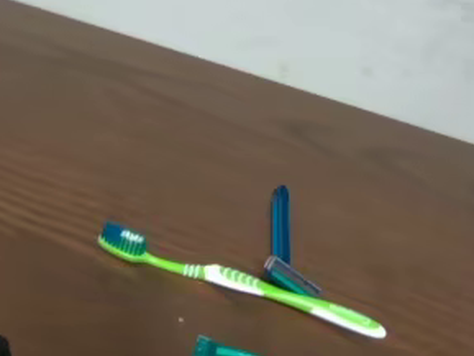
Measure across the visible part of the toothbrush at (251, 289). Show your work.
Actual size ≈ 18.3 cm
Endpoints: (102, 235), (382, 337)
Apparent size = sqrt((382 - 102)^2 + (337 - 235)^2) = 298 px
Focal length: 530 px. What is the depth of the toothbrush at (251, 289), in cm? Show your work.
Distance = focal length * actual size / apparent size = 530 * 18.3 / 298 = 32.5 cm
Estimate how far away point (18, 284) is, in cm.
29.4
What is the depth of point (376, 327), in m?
0.33
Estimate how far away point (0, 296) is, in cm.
28.5
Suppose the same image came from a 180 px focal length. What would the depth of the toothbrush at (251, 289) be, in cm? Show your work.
Distance = focal length * actual size / apparent size = 180 * 18.3 / 298 = 11.1 cm
